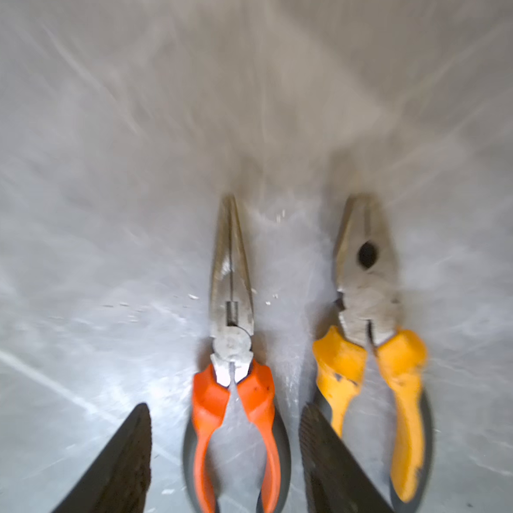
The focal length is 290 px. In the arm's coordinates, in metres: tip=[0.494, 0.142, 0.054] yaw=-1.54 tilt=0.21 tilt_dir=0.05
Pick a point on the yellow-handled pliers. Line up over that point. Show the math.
Yellow-handled pliers: pixel (367, 307)
Going straight down, the gripper lands at: (221, 361)
Offset right in the picture ≈ 0.057 m
Offset up in the picture ≈ 0.025 m
Picture right, in the arm's axes = (cos(yaw), sin(yaw)) = (cos(-1.54), sin(-1.54)) = (0.031, -1.000)
Picture up, in the arm's axes = (-sin(yaw), cos(yaw)) = (1.000, 0.031)
Move = offset right × picture right + offset up × picture up = 0.057 × (0.031, -1.000) + 0.025 × (1.000, 0.031) = (0.027, -0.056) m
Goal = tip + move = (0.494, 0.142) + (0.027, -0.056) = (0.521, 0.086) m
Distance to move = √(0.027² + (-0.056)²) = 0.062 m
Already lined up (within 0.02 m)? 0.062 ≥ 0.02, so no
